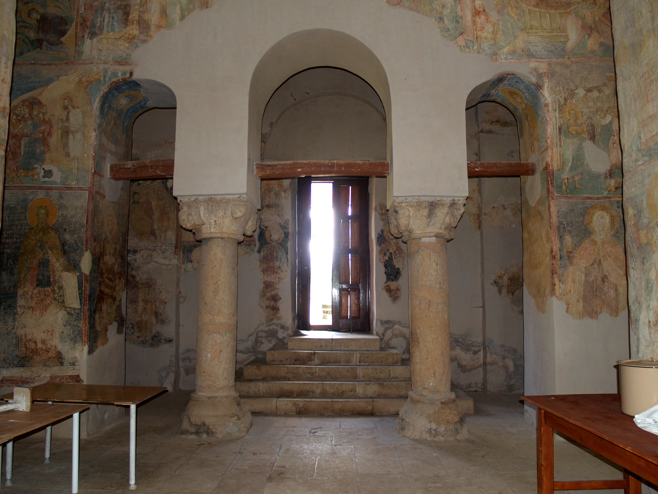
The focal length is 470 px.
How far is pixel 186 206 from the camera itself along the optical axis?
5460 mm

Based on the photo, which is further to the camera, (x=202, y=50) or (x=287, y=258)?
(x=287, y=258)

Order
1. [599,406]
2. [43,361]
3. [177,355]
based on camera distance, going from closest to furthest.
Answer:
[599,406]
[43,361]
[177,355]

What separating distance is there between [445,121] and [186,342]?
5.33 meters

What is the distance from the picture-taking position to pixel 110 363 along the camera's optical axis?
19.4 feet

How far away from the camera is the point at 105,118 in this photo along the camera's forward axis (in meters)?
5.94

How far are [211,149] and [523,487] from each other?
4.57 m

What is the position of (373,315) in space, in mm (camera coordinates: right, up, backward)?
(749, -1155, -8008)

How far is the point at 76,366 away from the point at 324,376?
120 inches

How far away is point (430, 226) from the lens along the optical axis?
534cm

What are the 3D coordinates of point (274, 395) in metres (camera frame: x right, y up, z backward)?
(-0.72, -1.97, -6.32)

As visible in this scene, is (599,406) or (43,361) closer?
(599,406)

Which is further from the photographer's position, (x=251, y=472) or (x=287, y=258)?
(x=287, y=258)

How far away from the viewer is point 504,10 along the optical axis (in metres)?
5.60

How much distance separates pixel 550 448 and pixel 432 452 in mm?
1666

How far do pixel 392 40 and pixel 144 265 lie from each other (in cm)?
518

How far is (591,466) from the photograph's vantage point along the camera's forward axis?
4.44 meters

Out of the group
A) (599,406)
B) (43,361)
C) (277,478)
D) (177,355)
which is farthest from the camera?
(177,355)

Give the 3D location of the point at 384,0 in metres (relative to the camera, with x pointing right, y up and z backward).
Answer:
(0.67, 2.95, -5.65)

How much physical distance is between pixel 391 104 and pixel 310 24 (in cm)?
139

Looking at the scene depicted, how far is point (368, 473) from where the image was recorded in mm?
4202

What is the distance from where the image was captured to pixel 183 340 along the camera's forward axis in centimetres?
783

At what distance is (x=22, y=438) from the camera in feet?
17.0
